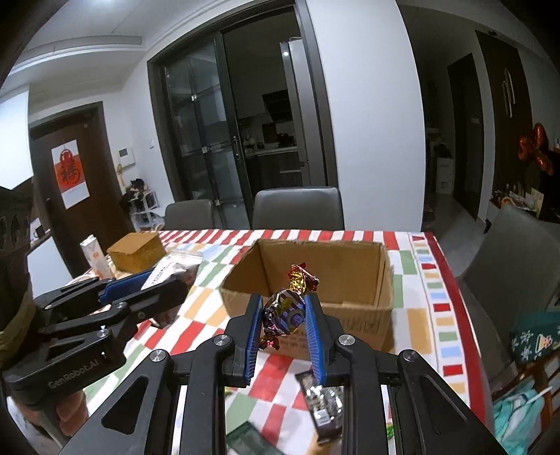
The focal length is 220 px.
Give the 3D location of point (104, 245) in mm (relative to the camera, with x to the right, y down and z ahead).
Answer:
(-1866, 41, 1693)

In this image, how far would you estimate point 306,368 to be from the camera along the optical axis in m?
0.308

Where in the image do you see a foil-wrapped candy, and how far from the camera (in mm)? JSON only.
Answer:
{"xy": [284, 311], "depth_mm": 115}

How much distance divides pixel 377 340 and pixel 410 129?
129.3cm

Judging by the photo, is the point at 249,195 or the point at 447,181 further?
the point at 447,181

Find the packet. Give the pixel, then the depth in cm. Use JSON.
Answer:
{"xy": [168, 267], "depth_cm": 13.6}

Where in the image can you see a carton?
[94, 255]

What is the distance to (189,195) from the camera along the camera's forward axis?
2.006 m

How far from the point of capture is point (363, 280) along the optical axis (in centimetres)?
37.1

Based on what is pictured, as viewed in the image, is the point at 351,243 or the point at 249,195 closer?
the point at 351,243

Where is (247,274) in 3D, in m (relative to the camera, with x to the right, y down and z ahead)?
(-0.062, 0.059, 0.370)

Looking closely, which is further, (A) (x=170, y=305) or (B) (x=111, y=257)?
(B) (x=111, y=257)

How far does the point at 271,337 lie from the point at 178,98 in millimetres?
2161

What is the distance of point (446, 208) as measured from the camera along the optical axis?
231.0 cm

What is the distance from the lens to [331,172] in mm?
1342

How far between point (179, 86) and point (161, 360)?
7.174ft

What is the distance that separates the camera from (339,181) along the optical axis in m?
1.358

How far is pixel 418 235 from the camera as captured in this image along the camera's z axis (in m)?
0.592

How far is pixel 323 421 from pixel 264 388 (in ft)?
0.368

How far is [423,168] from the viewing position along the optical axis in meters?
1.102
